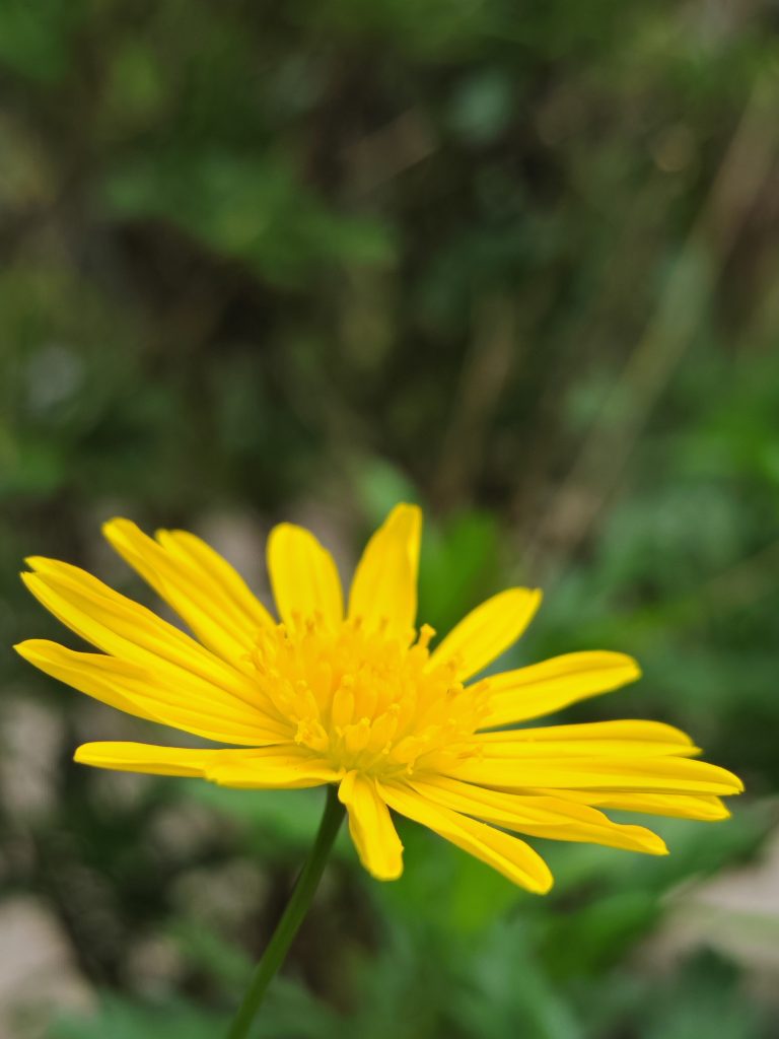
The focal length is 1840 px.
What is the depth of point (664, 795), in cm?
11.6
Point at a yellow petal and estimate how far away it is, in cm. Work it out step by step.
Pixel: (600, 774)
Edges: (450, 772), (739, 780)
Size in pixels = √((739 − 450)² + (780 − 772)²) = 289 px
Physical size ≈ 1.9 cm
Distance = focal length × physical size ÷ size in pixels = 1840 × 1.9 ÷ 289 = 12.1 cm
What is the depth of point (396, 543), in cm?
14.9
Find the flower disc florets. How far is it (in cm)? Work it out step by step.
Pixel: (366, 696)
Edges: (253, 654), (473, 734)
Size in pixels = √((473 − 253)² + (734 − 654)²) = 234 px
Physical size ≈ 1.7 cm
Distance = focal length × physical size ÷ size in pixels = 1840 × 1.7 ÷ 234 = 13.4 cm
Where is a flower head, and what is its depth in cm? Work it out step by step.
Pixel: (370, 697)
Edges: (27, 582), (723, 807)
Size in pixels = √((723 − 27)² + (807 − 582)²) = 731 px
Physical size ≈ 5.1 cm
Distance = focal length × physical size ÷ size in pixels = 1840 × 5.1 ÷ 731 = 12.8 cm
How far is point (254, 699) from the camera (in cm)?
13.1
